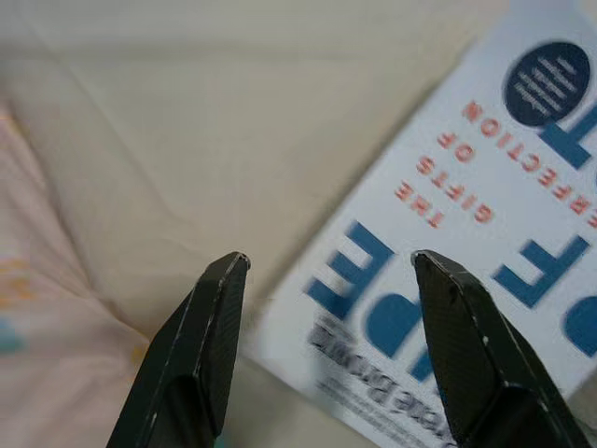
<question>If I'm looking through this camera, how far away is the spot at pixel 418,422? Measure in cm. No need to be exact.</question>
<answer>About 18 cm from the camera.</answer>
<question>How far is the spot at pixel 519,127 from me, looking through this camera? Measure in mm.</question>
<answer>Roughly 169 mm from the viewpoint.</answer>
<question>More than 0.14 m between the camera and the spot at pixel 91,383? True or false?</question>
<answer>true</answer>
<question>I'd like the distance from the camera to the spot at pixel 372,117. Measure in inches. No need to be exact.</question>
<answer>9 in from the camera.</answer>
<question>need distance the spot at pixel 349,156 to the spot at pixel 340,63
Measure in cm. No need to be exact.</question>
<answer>Straight line: 6 cm.</answer>
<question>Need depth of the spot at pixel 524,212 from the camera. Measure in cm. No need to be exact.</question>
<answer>Roughly 17 cm.</answer>
